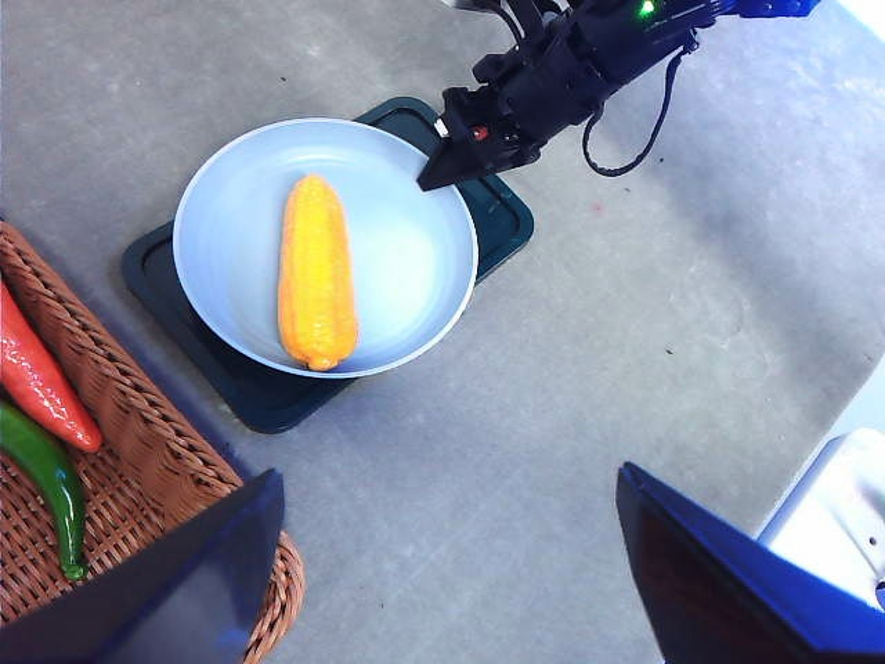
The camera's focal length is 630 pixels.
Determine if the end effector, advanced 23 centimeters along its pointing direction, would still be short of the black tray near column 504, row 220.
Yes
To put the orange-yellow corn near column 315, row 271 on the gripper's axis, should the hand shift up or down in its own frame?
Down
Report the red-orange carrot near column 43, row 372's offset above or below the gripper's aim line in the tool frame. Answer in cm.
6.9 centimeters down
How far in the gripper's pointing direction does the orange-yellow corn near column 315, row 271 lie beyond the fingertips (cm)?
28.0 centimeters
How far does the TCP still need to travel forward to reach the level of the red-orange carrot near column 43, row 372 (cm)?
20.8 centimeters
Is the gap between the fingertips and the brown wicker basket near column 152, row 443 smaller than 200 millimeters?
No
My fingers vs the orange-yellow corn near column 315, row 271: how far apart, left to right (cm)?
8.8 centimeters to the left
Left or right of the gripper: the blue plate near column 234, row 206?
Left
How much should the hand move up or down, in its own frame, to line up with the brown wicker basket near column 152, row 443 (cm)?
10.0 centimeters down
